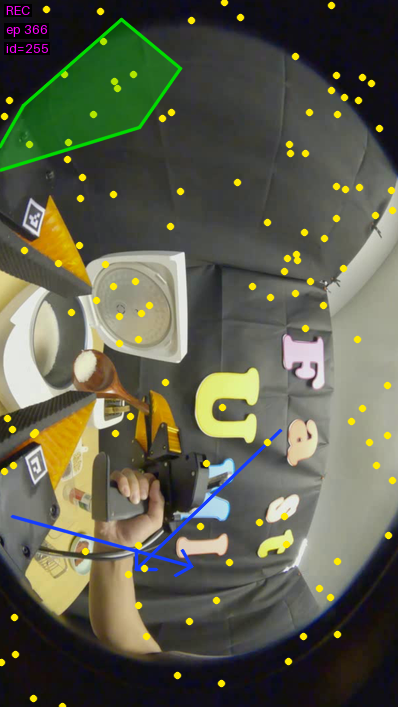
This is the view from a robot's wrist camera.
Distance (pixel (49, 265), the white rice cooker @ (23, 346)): 296 millimeters
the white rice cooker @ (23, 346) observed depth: 239 millimeters
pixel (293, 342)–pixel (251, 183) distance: 826 millimeters
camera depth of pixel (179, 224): 784 millimeters
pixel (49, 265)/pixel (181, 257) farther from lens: pixel (181, 257)
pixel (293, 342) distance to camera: 1070 millimeters
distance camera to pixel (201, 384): 987 millimeters
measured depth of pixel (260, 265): 1032 millimeters
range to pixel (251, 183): 571 millimeters
